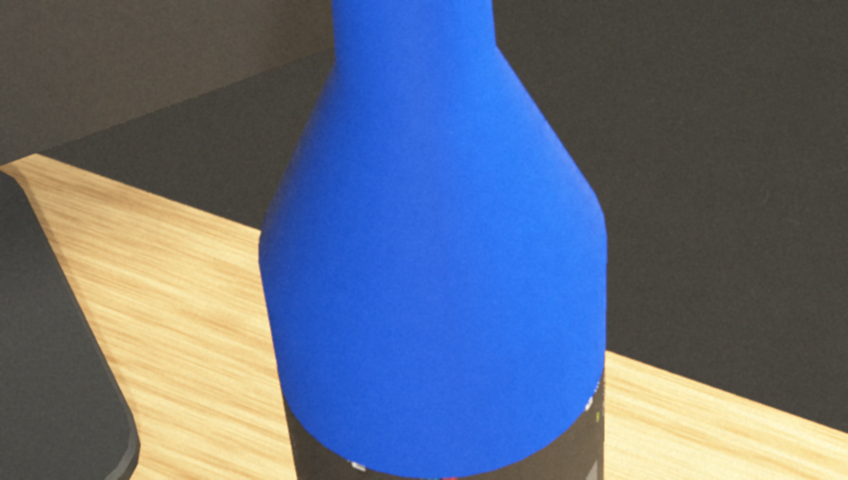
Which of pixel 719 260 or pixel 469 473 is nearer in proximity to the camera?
pixel 469 473

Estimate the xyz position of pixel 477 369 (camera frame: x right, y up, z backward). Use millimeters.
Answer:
(11, -26, -391)

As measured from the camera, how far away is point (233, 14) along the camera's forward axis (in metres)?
0.601

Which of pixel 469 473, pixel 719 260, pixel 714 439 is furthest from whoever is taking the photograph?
pixel 719 260

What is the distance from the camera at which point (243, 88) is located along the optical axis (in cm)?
196.3

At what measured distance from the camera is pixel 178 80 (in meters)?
0.609

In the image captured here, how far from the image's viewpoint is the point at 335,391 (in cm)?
40.4

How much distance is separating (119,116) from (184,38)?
0.110 ft

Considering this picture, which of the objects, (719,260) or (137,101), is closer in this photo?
(137,101)

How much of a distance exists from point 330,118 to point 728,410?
10.73 inches

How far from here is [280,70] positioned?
197.9cm

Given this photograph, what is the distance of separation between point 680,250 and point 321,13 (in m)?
1.185

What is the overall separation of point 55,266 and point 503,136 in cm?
32.1

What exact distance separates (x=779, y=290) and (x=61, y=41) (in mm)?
1230

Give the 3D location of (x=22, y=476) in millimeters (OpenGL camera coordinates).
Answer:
(-126, -74, -600)

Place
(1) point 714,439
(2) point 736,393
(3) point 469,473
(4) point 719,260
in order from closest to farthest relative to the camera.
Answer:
(3) point 469,473, (1) point 714,439, (2) point 736,393, (4) point 719,260

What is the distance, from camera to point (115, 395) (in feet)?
2.035

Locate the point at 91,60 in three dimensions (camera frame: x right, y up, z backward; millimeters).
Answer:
(-102, 55, -588)

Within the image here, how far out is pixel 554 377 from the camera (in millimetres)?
406

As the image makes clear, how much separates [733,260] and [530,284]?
1391 mm

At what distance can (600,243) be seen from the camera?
40.8cm

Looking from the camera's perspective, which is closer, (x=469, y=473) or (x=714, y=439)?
(x=469, y=473)

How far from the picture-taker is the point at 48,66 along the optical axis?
0.582 m
